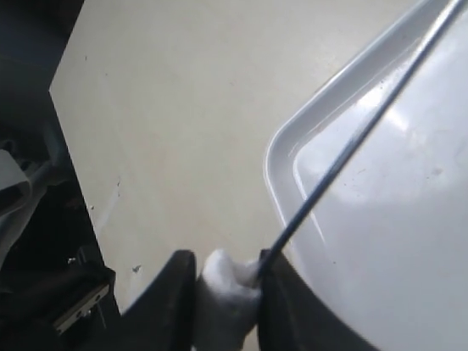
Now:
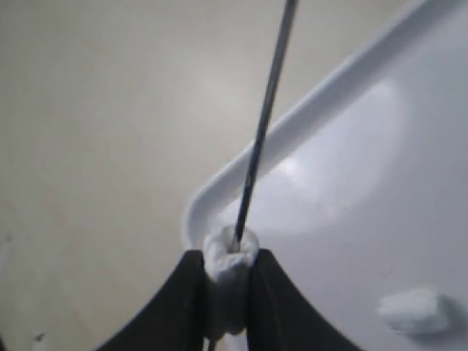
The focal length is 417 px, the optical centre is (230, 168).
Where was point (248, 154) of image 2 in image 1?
[333, 86]
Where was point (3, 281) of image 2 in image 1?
[112, 220]
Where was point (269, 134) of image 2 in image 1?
[355, 64]
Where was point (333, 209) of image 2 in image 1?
[425, 137]
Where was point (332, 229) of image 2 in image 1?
[422, 158]
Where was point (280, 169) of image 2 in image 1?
[366, 99]
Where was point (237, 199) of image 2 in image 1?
[321, 133]
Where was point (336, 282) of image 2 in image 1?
[422, 215]
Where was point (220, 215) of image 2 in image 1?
[302, 151]
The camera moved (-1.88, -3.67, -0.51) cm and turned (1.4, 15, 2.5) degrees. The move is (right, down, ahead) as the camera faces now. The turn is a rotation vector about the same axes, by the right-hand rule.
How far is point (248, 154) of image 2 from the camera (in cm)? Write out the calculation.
Same point in image 1: (333, 86)
Lens distortion: small
Corrected for the turn = (333, 86) rotated by (-1.4, -15, -2.5) degrees = (218, 97)
Parallax in y = 97 - 154 = -57 px
Pixels from centre = 97 - 168 = -71 px
Depth = (focal length × move down - pixels from centre × move ahead) / parallax = (417 × (-3.67) - (-71) × (-0.51)) / (-57) = (-1530.39 - 36.21) / (-57) = -1566.6 / (-57) = 27.5 cm
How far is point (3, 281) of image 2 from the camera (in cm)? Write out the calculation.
Same point in image 1: (112, 220)
Lens distortion: small
Corrected for the turn = (112, 220) rotated by (-1.4, -15, -2.5) degrees = (-16, 246)
Parallax in y = 246 - 281 = -35 px
Pixels from centre = 246 - 168 = 78 px
Depth = (focal length × move down - pixels from centre × move ahead) / parallax = (417 × (-3.67) - 78 × (-0.51)) / (-35) = (-1530.39 - (-39.78)) / (-35) = -1490.61 / (-35) = 42.6 cm
